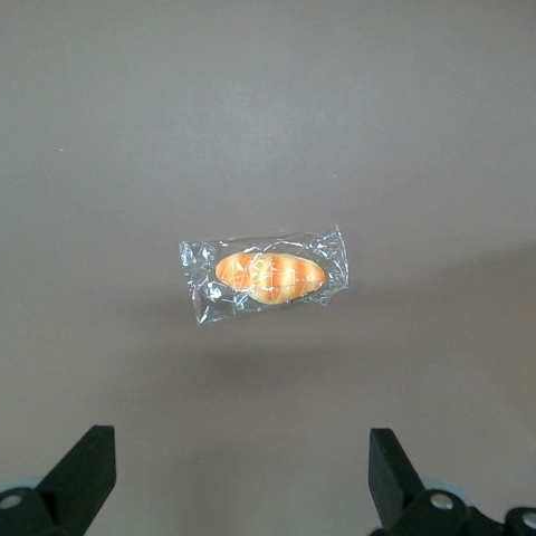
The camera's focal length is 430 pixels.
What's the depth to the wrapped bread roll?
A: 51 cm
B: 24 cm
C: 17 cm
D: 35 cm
A

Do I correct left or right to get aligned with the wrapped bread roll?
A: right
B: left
A

